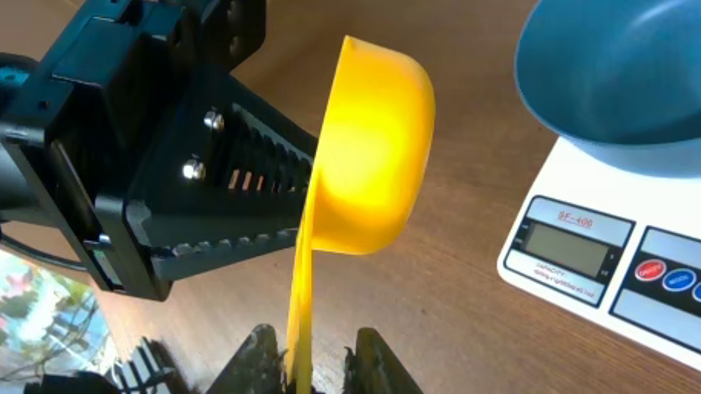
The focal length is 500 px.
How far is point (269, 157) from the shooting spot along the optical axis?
17.7cm

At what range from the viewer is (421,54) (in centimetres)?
55.7

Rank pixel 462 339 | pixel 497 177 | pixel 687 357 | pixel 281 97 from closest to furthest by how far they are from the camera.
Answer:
pixel 687 357 < pixel 462 339 < pixel 497 177 < pixel 281 97

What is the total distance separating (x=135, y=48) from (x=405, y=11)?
532mm

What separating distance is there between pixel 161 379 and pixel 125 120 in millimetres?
471

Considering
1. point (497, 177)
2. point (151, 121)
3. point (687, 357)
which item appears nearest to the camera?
point (151, 121)

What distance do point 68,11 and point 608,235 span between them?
83.7cm

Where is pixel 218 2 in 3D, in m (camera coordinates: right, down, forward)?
(-0.052, -0.077, 0.190)

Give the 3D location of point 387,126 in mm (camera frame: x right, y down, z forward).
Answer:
(9, -18, 125)

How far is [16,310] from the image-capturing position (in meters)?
2.309

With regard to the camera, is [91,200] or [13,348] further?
[13,348]

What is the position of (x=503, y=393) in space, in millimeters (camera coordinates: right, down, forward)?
(96, 124, 328)

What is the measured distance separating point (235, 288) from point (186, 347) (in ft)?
0.295

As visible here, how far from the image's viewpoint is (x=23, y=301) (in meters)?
2.316

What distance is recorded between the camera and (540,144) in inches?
15.69

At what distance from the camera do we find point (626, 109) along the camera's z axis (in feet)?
1.054

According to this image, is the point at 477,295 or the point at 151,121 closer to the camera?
the point at 151,121

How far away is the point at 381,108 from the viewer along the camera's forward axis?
12.6cm

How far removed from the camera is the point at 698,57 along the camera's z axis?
1.009 ft

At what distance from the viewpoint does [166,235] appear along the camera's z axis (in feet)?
0.492

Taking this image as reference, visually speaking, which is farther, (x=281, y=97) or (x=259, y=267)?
(x=281, y=97)

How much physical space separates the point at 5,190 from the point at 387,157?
4.79 inches

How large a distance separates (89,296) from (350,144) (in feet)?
8.953
